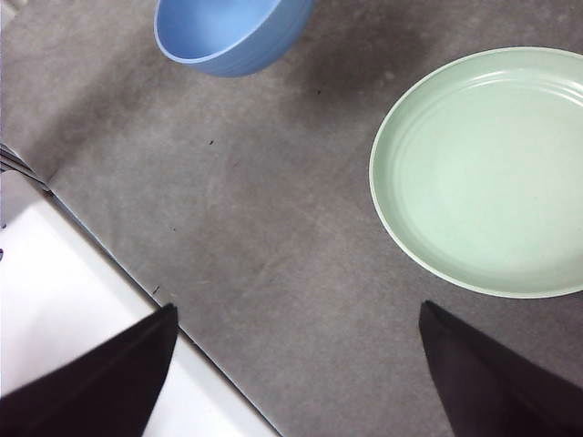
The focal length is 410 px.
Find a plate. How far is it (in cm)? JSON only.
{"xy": [492, 168], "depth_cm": 32.1}
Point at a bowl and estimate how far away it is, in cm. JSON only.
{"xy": [228, 32], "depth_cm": 36.1}
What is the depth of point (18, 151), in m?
0.525
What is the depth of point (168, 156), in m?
0.440
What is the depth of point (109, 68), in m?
0.527
